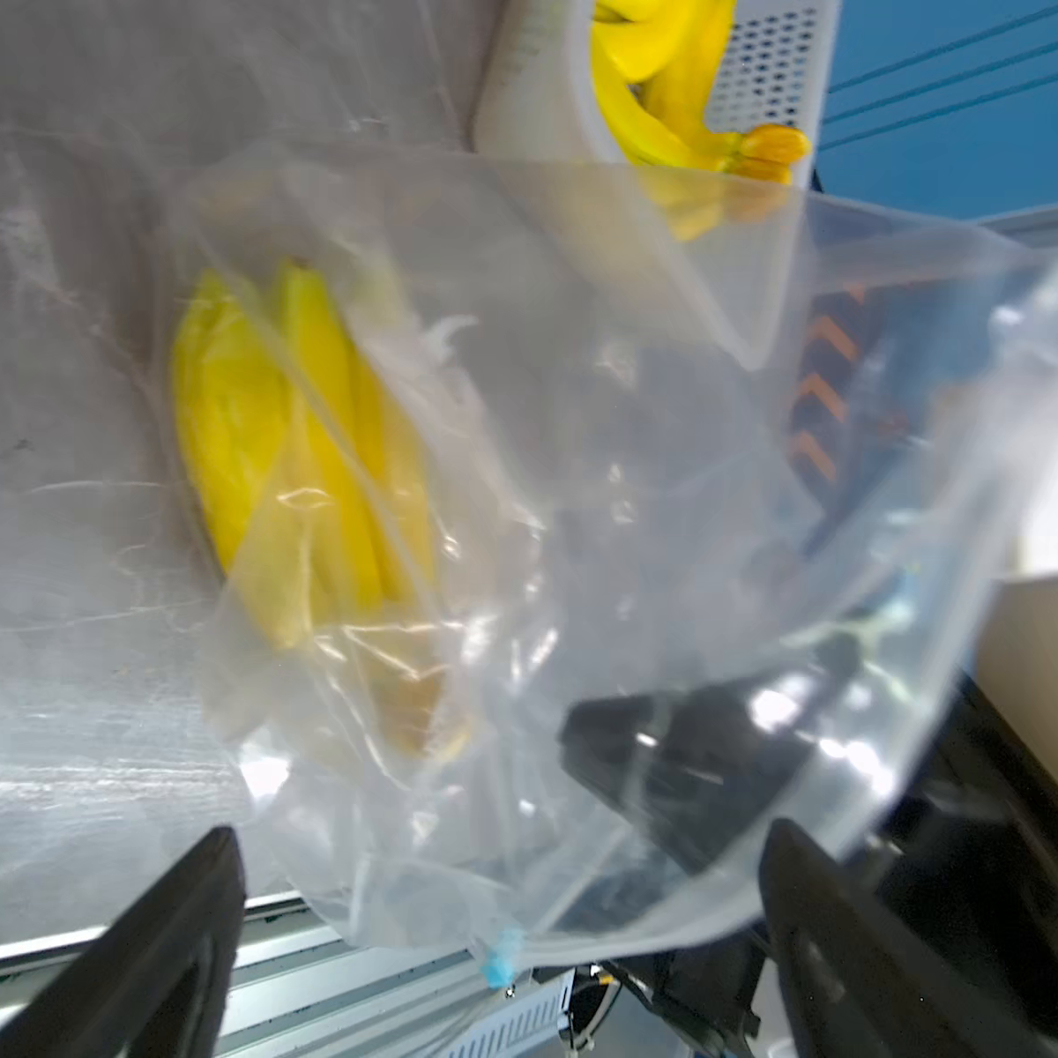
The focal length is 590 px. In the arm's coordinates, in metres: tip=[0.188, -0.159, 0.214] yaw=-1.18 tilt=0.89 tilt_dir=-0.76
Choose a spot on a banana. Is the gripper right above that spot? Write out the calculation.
Banana: at (640, 46)
Going straight down, the gripper lands at: (116, 607)
Gap right in the picture ≈ 0.298 m
Gap up in the picture ≈ 0.284 m
Picture right, in the arm's axes = (cos(yaw), sin(yaw)) = (cos(-1.18), sin(-1.18)) = (0.381, -0.925)
Picture up, in the arm's axes = (-sin(yaw), cos(yaw)) = (0.925, 0.381)
Move = gap right · picture right + gap up · picture up = 0.298 · (0.381, -0.925) + 0.284 · (0.925, 0.381) = (0.376, -0.167) m
Goal = tip + move = (0.188, -0.159) + (0.376, -0.167) = (0.564, -0.326) m
Distance to move = √(0.376² + (-0.167)²) = 0.411 m
Lined up (within 0.02 m)? 0.411 ≥ 0.02, so no
